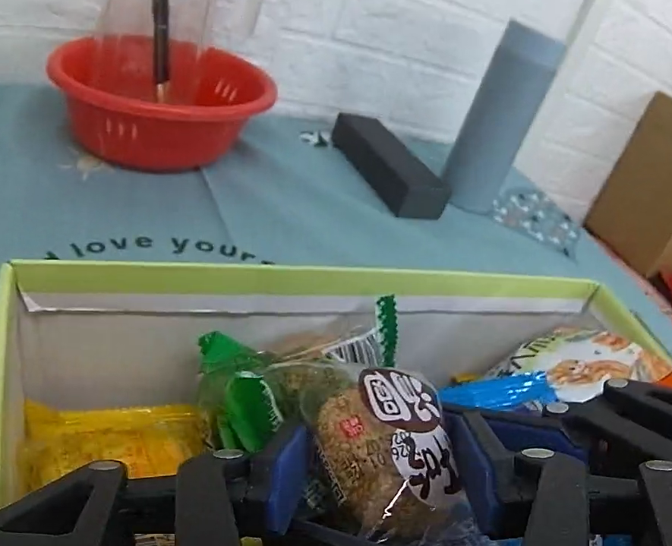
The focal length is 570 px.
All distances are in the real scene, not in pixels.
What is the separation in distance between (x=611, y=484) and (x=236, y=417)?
10.0 centimetres

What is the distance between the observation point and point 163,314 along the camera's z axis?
0.195 m

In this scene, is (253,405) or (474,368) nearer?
(253,405)

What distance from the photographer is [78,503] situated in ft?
0.278

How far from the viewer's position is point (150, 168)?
40.2 cm

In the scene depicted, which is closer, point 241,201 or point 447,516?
point 447,516

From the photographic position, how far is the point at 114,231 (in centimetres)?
33.9

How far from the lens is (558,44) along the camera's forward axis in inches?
17.61

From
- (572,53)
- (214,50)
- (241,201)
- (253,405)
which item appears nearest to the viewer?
(253,405)

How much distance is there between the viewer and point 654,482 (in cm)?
8.1

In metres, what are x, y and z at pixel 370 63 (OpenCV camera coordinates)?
(0.034, -0.226, 0.582)

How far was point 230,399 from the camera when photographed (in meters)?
0.156

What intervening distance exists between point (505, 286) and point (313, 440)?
0.152 m

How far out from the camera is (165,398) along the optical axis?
0.217 m

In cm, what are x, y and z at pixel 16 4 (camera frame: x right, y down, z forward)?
(-29.4, -24.3, 41.3)

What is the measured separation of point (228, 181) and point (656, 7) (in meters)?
0.631

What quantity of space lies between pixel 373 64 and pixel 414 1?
3.22 inches

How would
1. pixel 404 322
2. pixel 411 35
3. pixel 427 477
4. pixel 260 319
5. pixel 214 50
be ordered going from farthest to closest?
pixel 411 35, pixel 214 50, pixel 404 322, pixel 260 319, pixel 427 477

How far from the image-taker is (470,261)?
1.496 feet

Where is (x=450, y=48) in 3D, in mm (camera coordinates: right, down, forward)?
(125, -255, 599)

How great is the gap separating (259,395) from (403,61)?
0.522 meters

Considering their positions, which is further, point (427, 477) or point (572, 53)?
point (572, 53)

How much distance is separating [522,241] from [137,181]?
34.7cm
